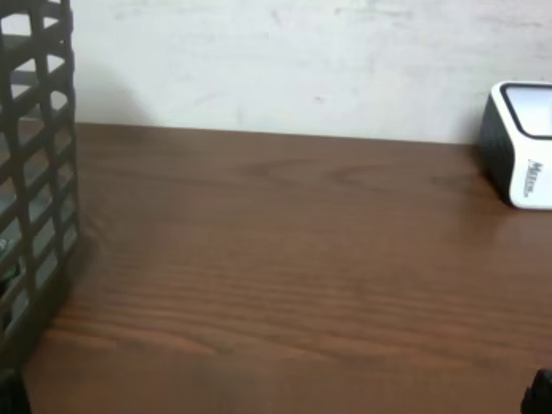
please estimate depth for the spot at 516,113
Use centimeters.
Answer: approximately 49.1 centimeters
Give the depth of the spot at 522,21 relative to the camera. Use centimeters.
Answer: approximately 55.0 centimeters
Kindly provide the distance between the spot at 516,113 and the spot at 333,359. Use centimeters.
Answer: approximately 31.4 centimeters
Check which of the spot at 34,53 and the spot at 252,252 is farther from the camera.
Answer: the spot at 252,252
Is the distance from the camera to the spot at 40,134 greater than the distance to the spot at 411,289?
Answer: no
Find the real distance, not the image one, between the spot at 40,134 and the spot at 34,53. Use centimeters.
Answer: approximately 4.0 centimeters
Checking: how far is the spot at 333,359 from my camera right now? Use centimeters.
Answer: approximately 32.2 centimeters
